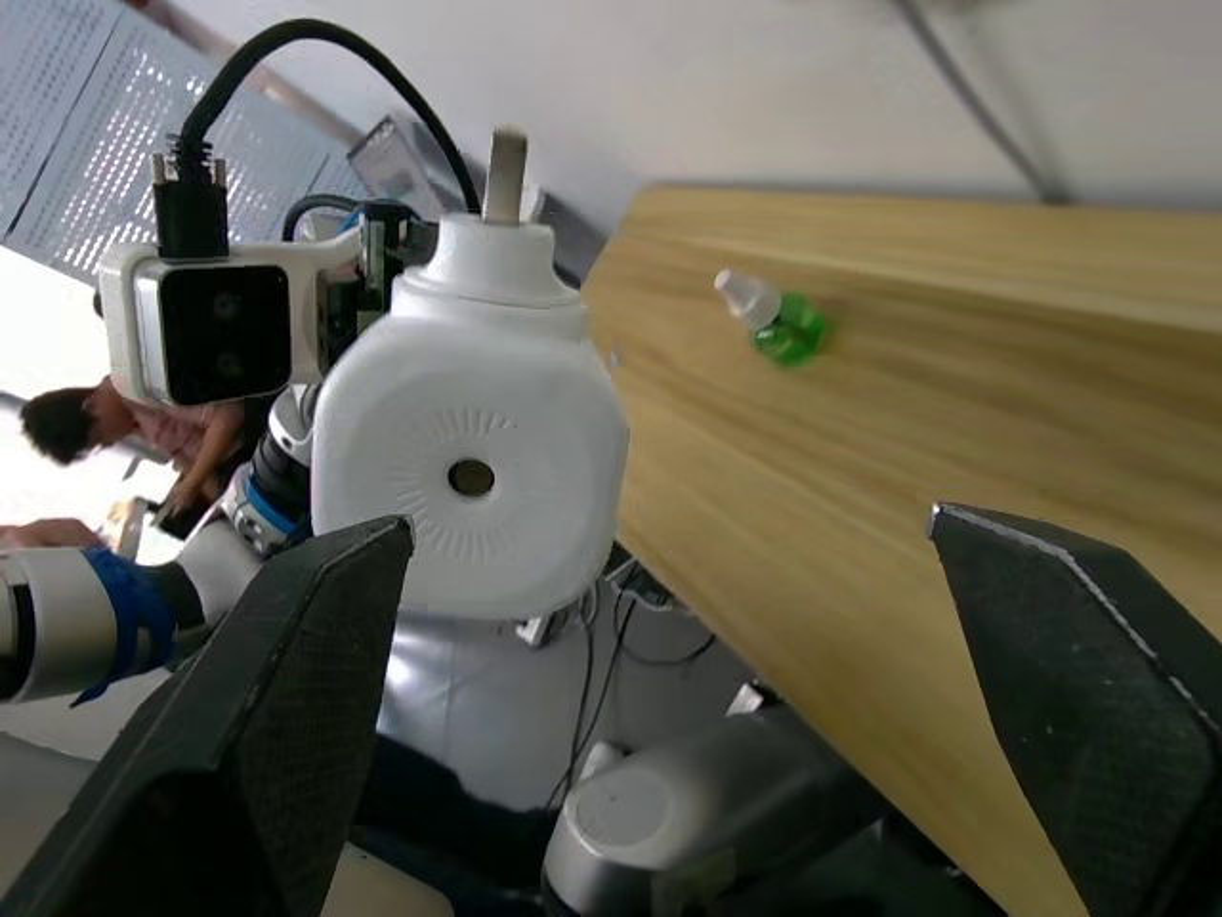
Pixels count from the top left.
Operator: How wide should I open the fingers to get around the small green bottle seen at (787,325)? [cm]
Robot: 3.7cm
Operator: How far does the white cap seen at (753,300) lie from the point of view of this shot? [cm]
Robot: 45.5cm
